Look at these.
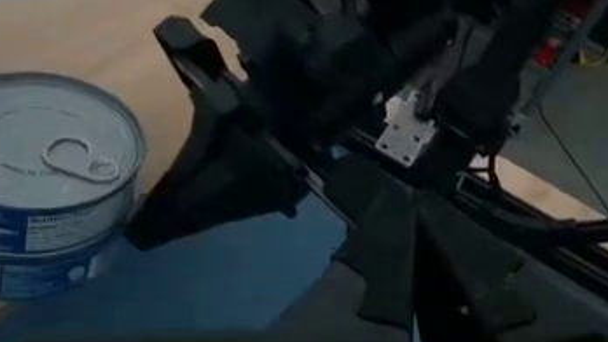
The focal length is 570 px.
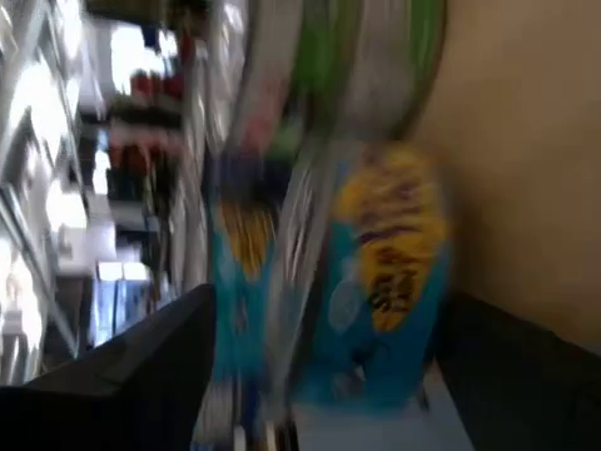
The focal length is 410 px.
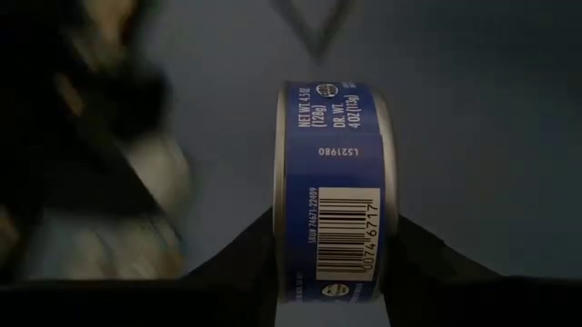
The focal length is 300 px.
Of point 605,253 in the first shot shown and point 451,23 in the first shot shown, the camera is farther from point 605,253 in the first shot shown.
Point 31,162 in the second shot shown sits 383.6 centimetres from the camera.
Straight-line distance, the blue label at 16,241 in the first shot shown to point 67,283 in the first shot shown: 3.8 centimetres.
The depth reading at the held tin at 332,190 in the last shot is 7.7 centimetres.
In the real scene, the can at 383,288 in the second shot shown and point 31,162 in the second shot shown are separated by 462.1 centimetres, point to point.
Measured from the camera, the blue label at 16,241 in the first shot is 24.4 centimetres away.
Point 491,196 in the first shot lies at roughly 68.6 centimetres from the camera.
